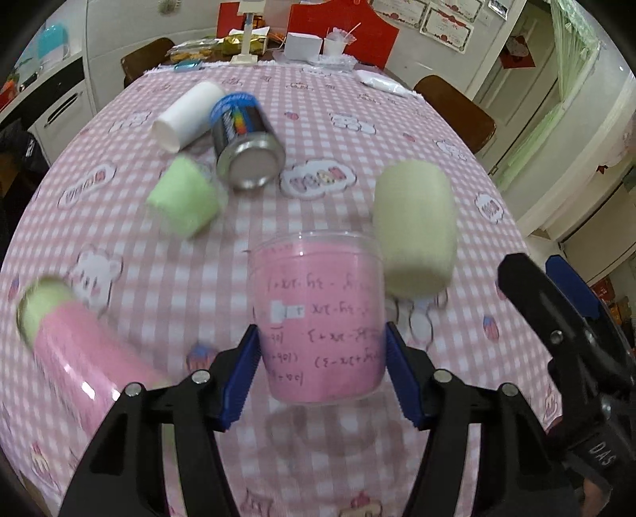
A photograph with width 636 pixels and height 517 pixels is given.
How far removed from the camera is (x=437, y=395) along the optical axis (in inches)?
2.55

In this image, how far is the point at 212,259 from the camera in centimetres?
18.4

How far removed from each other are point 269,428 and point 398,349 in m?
0.11

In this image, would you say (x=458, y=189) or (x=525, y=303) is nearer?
(x=525, y=303)

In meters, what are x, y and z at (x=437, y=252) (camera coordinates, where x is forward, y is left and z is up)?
(0.152, -0.079, 0.009)

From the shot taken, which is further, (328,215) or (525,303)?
(328,215)

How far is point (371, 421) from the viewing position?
0.487 ft

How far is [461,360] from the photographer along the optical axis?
0.613 feet

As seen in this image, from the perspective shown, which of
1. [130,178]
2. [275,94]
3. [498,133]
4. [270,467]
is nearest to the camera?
[270,467]

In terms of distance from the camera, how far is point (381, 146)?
331mm

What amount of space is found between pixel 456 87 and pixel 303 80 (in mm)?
1095

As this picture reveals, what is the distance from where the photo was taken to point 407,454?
0.14 meters

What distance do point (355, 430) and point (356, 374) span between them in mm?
93

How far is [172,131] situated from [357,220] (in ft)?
0.75

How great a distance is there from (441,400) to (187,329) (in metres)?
0.16

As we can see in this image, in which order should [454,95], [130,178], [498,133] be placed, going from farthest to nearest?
1. [498,133]
2. [454,95]
3. [130,178]

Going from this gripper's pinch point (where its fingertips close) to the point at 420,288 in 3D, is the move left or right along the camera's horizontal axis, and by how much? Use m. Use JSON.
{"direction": "right", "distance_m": 0.076}

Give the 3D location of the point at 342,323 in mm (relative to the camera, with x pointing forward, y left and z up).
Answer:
(91, -9, -22)

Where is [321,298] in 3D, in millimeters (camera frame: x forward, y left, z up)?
(92, -1, -12)

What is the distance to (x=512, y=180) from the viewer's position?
1.49 m

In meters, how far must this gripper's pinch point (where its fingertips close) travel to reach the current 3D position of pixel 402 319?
0.10

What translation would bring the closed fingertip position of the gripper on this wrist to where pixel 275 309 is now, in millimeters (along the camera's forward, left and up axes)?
(-36, 17, 18)

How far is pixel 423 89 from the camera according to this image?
692mm

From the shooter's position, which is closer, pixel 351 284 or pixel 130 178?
pixel 351 284

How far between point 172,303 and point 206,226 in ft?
0.25

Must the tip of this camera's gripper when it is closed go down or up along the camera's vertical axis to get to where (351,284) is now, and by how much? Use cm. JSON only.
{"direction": "up", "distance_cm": 2.7}

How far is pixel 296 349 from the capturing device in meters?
0.09
